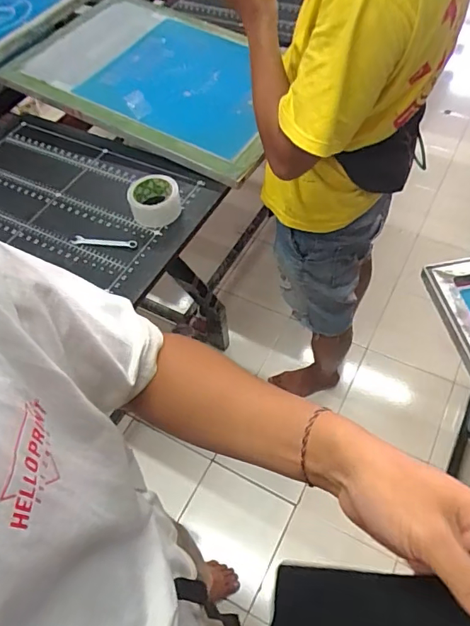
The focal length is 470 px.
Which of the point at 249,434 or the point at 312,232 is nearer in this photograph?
the point at 249,434

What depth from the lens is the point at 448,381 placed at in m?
1.503

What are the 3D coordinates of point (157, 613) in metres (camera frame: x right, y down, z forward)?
(-0.067, 0.262, 0.413)

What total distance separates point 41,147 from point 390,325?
4.114ft

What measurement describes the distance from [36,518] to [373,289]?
5.453 feet

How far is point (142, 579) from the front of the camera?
417 millimetres

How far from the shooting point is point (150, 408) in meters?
0.430

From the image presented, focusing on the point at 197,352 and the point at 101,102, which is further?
the point at 101,102

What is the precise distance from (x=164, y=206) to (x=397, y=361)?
1039 mm

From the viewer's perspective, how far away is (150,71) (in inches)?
45.40

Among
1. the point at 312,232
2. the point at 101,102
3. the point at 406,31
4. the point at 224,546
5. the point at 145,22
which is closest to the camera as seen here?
the point at 406,31

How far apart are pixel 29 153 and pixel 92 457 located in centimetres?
91.9

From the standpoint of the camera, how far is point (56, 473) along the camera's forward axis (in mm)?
301

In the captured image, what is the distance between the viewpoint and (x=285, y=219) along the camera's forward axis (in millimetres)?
957

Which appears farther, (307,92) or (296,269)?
(296,269)

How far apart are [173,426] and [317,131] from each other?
1.493 feet

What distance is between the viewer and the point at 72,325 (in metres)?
0.333

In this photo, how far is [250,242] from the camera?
1851mm

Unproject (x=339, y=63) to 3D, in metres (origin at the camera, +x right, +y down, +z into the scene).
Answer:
(0.132, -0.316, 0.602)

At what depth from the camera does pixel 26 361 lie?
0.956ft

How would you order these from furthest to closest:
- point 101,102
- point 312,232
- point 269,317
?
point 269,317 → point 101,102 → point 312,232

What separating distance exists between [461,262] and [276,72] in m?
0.425

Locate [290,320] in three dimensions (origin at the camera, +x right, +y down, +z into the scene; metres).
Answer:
(0.201, 0.026, 1.734)
